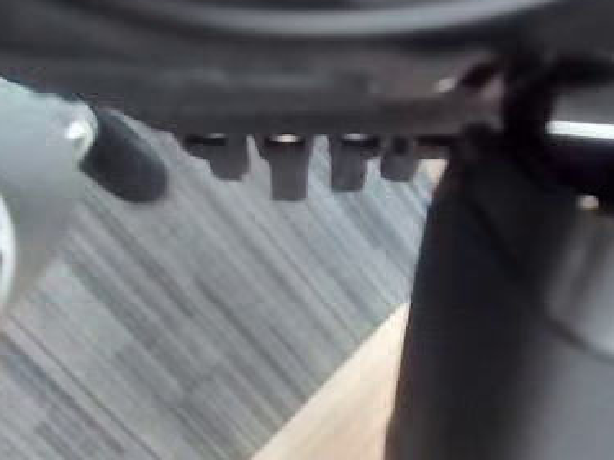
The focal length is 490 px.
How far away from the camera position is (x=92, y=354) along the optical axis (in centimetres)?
56.0

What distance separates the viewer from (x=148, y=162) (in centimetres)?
54.2

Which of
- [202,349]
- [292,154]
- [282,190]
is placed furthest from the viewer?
[202,349]

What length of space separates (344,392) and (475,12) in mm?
623

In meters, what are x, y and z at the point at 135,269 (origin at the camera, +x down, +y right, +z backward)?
(0.044, -0.192, -0.558)

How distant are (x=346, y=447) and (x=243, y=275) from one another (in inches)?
10.05

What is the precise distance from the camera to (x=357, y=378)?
629 millimetres

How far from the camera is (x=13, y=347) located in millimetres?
536

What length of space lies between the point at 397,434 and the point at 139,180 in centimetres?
51.8

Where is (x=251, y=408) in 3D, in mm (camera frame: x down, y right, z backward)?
(224, -69, -629)

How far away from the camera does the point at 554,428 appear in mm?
45

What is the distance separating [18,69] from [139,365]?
57.0 cm

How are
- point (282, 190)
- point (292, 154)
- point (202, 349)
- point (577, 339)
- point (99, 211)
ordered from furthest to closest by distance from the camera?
point (202, 349) → point (99, 211) → point (282, 190) → point (292, 154) → point (577, 339)

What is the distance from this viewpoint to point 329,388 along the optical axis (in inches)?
25.46

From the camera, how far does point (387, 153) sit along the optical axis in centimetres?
11.8

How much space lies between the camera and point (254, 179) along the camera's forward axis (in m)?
0.580

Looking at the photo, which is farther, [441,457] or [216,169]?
[216,169]

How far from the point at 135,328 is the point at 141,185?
162mm

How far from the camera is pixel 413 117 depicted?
0.218 feet

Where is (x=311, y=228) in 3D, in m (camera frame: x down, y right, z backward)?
(-0.001, 0.006, -0.612)

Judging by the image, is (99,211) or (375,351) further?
(375,351)

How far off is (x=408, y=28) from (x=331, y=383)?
64.2 centimetres

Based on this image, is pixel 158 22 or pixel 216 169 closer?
pixel 158 22
